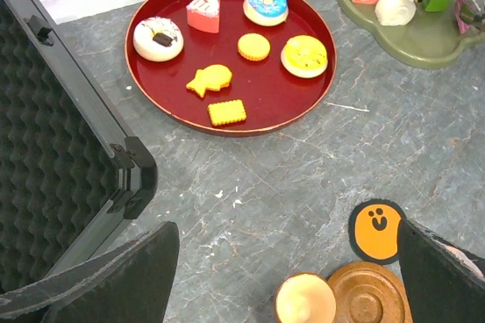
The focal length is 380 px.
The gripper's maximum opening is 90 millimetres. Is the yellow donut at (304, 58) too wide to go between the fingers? no
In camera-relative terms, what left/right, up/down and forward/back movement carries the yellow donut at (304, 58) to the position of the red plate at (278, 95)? 38 millimetres to the left, 53 millimetres down and 1 millimetre forward
